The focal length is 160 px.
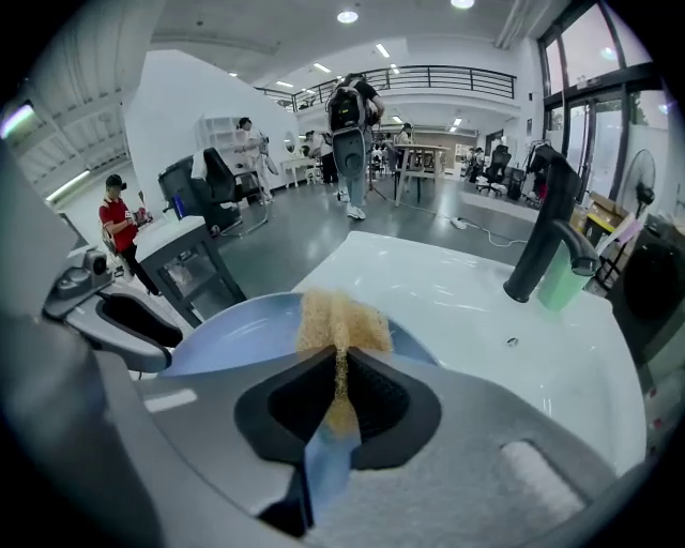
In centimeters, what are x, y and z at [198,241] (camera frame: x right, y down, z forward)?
(-77.5, -14.0, 69.2)

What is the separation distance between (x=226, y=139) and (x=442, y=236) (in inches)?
142.95

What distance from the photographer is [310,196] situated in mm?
2689

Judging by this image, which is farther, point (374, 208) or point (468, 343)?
point (374, 208)

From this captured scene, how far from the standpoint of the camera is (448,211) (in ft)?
5.46

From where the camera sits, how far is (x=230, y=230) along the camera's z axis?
184.2 cm

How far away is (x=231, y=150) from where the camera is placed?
7.075 ft

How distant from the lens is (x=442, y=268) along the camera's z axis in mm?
219

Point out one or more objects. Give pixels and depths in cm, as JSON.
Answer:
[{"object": "plate", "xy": [236, 332], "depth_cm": 13.1}, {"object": "sponge", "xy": [340, 319], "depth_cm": 11.0}]

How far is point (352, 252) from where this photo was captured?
0.27 metres

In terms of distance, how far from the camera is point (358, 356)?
8.9 cm

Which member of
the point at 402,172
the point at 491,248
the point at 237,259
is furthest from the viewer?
the point at 402,172

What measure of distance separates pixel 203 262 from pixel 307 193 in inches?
96.55

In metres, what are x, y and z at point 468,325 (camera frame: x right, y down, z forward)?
(0.142, 0.066, 0.151)

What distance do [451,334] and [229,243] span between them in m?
1.99

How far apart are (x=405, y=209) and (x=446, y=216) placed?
47.9cm

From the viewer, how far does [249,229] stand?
5.763 ft

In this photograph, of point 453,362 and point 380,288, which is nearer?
point 453,362
